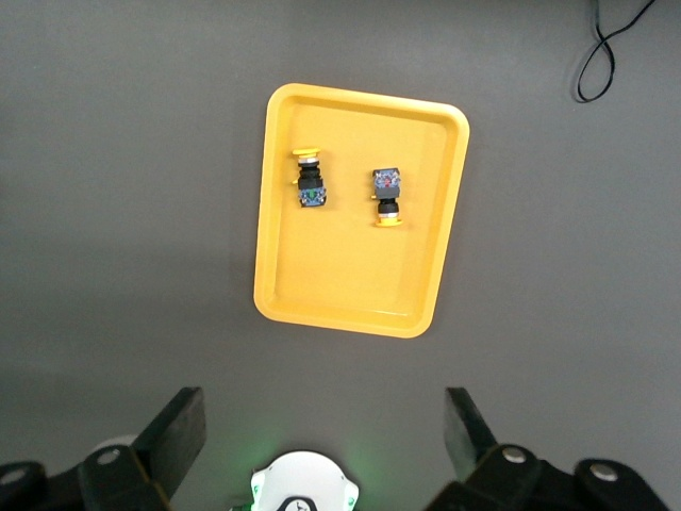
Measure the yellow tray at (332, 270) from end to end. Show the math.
Real size ≈ 33.0 cm
Edges: (339, 328), (372, 94)
Apparent size = √((372 − 339)² + (328 − 94)²) = 236 px
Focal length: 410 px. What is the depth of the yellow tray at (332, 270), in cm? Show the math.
Depth = focal length × real size ÷ apparent size = 410 × 33.0 ÷ 236 = 57.3 cm
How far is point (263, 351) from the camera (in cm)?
66.0
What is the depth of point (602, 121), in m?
0.547
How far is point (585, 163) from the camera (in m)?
0.562
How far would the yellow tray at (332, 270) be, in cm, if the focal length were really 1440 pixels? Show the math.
Depth = focal length × real size ÷ apparent size = 1440 × 33.0 ÷ 236 = 201.4 cm
